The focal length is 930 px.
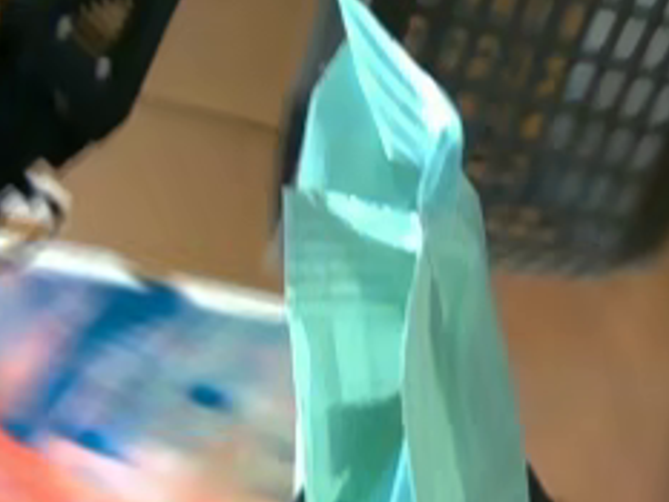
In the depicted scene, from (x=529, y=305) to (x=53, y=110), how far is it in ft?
2.07

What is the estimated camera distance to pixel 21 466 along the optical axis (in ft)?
3.95

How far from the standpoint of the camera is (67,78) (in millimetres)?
368

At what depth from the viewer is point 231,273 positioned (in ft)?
3.57

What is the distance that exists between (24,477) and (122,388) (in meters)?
0.18

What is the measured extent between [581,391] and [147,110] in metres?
0.54

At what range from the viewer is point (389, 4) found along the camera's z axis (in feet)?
1.79

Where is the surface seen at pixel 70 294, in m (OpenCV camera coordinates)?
(-0.301, 0.048, 1.104)

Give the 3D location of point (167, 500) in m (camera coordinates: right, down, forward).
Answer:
(-0.210, 0.319, 1.234)

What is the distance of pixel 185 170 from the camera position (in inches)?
40.56

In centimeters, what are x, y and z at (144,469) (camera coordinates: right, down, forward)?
(-23.6, 27.4, 121.4)

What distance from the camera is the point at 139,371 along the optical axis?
3.786 ft

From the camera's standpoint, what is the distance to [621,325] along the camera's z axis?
0.72 m

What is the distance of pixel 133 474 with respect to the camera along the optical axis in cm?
121.7

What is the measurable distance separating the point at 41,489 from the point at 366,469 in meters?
1.23

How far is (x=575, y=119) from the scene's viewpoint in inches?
23.82
